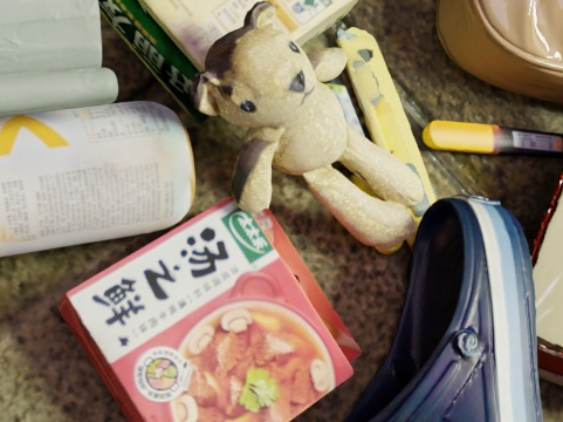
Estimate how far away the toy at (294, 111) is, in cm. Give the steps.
Endpoints: (249, 10), (393, 251)
True size ≈ 14.6 cm
Size in pixels = √((393 − 249)² + (251 − 10)²) = 281 px
Focal length ≈ 1070 px
Distance from the camera = focal length × true size ÷ size in pixels = 1070 × 14.6 ÷ 281 = 55.6 cm
